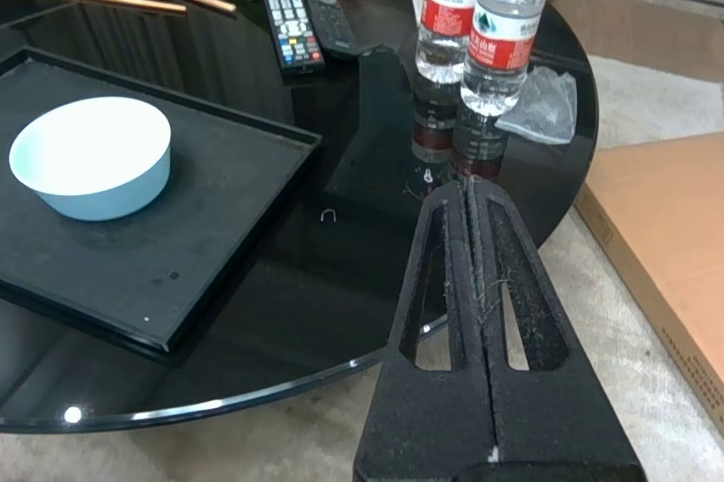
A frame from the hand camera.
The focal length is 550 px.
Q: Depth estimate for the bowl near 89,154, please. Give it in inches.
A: 19.1 in
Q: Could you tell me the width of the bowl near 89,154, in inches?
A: 4.9 in
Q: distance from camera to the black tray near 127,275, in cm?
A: 41.7 cm
